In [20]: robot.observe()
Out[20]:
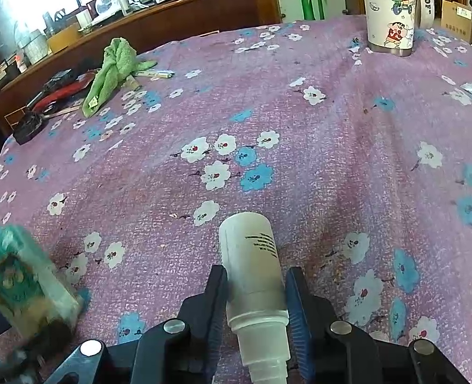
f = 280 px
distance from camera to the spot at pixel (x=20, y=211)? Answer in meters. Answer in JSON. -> {"value_m": 0.255}
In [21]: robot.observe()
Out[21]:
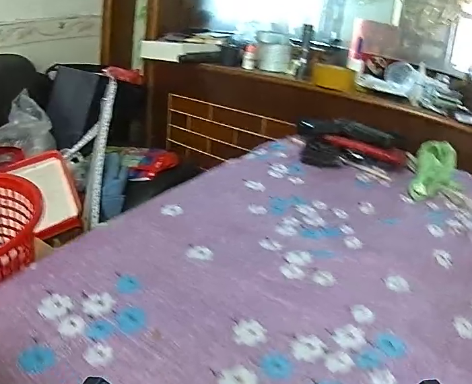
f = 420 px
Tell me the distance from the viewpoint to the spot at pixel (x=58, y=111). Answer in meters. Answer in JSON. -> {"value_m": 1.202}
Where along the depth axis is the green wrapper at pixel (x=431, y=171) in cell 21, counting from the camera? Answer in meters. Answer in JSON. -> {"value_m": 0.627}
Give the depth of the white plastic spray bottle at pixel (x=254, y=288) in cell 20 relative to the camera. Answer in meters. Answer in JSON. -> {"value_m": 0.113}
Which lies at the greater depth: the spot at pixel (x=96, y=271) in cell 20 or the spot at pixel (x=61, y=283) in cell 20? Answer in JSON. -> {"value": "spot at pixel (x=96, y=271) in cell 20"}
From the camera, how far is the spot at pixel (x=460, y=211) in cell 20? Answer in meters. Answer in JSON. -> {"value_m": 0.131}
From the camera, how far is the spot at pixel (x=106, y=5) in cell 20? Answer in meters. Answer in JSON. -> {"value_m": 0.570}
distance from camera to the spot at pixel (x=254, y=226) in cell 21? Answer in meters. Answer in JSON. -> {"value_m": 0.449}
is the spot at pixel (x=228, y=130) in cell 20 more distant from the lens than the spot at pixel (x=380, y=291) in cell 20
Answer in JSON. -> {"value": true}
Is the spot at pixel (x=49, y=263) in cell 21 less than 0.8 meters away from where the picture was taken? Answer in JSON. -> {"value": true}
